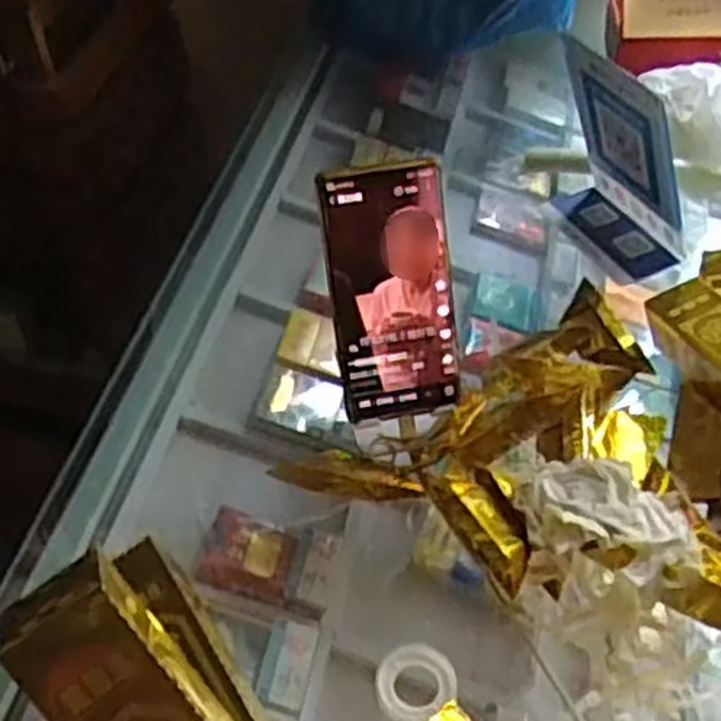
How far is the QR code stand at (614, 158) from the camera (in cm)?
70.7
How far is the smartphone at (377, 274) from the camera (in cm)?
56.8
